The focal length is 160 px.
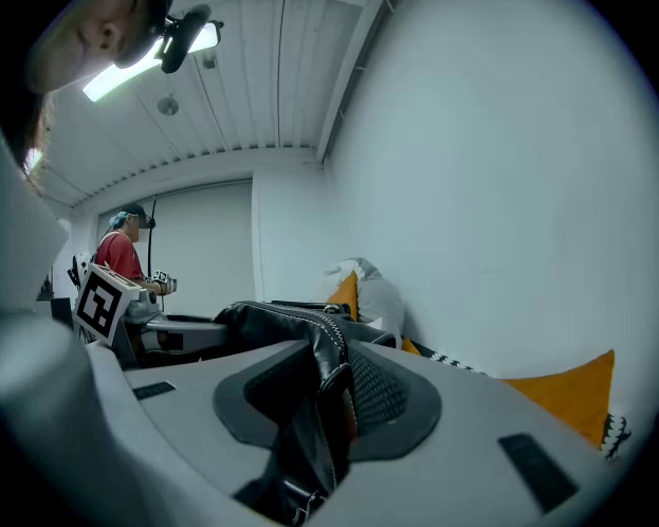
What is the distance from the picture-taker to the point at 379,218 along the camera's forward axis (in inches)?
40.91

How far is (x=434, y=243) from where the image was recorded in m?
0.627

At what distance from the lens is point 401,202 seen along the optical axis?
808mm

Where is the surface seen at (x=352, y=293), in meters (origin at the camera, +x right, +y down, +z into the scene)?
(0.109, 0.142, 0.734)

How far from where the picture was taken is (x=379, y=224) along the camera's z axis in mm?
1051

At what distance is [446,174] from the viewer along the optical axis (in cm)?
51.0

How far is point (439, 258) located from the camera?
1.986 feet

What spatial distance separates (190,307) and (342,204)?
2.449 m

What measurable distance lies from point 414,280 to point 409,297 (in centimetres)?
10.2

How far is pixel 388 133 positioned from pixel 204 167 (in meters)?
2.500

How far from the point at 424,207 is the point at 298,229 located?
5.302ft

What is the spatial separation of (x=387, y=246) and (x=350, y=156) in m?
1.040

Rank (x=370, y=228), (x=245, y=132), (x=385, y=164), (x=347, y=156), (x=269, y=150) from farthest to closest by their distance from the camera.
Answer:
(x=269, y=150), (x=245, y=132), (x=347, y=156), (x=370, y=228), (x=385, y=164)

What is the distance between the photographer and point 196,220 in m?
1.929

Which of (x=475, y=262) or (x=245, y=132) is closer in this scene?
(x=475, y=262)

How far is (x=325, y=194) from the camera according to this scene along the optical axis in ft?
7.075

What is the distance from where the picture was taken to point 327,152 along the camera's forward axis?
211.4 cm

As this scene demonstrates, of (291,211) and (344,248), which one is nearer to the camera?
(344,248)

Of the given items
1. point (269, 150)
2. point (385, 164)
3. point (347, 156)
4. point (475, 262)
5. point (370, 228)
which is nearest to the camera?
point (475, 262)

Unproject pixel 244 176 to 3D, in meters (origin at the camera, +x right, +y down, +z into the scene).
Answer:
(-1.283, -1.320, 2.064)

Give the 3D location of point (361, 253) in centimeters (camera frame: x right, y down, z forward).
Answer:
(27.0, -8.5, 133.5)

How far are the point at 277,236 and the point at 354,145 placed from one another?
1.364 m

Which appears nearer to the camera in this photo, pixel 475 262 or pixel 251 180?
pixel 475 262
